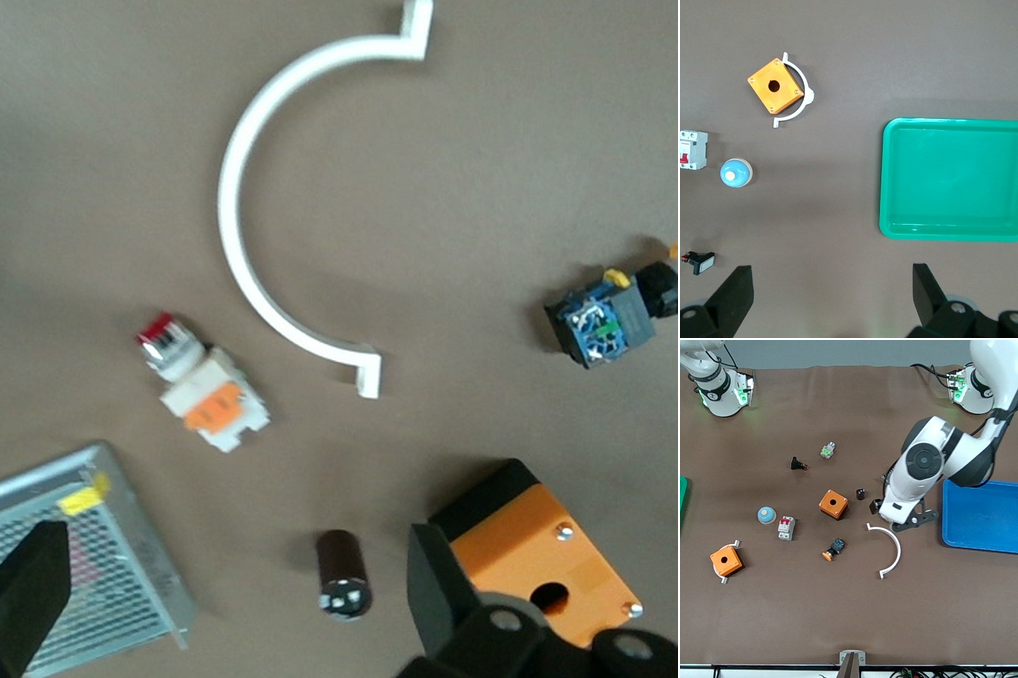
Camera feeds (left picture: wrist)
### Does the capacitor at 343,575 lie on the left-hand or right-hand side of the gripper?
right

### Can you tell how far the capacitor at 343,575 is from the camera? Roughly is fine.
32 centimetres

